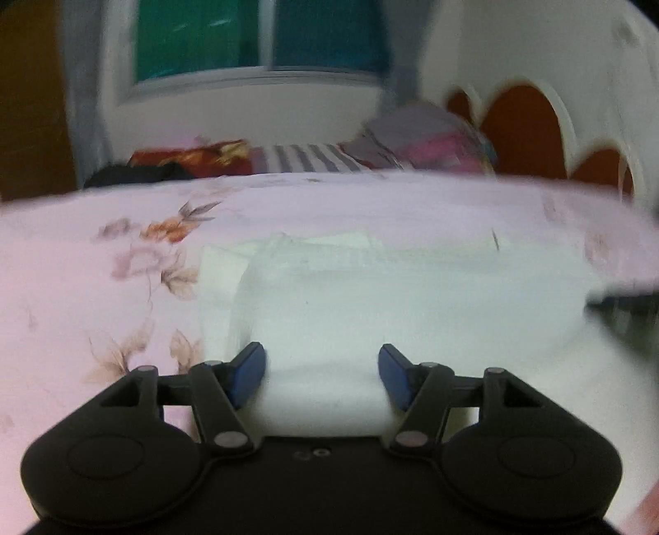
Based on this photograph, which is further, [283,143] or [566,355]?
[283,143]

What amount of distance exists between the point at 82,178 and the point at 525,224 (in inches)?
76.62

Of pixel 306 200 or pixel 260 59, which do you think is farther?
pixel 260 59

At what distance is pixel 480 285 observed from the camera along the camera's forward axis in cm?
23.0

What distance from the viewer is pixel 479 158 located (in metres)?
1.221

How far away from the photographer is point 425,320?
19.5 centimetres

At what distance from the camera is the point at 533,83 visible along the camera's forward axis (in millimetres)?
936

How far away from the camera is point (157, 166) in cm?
86.8

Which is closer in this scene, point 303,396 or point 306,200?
point 303,396

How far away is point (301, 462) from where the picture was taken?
5.4 cm

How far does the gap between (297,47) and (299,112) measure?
16.22 inches

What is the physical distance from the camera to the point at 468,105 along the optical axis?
1.430 metres

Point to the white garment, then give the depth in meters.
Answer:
(411, 297), 0.213 meters

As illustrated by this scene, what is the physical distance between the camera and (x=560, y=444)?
0.151 ft

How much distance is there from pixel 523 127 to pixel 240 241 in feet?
4.889

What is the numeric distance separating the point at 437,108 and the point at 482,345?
164.5cm

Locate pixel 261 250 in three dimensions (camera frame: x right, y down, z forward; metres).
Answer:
(-0.050, -0.023, 0.244)

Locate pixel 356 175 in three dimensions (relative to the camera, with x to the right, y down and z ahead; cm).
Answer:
(4.8, -15.2, 42.7)
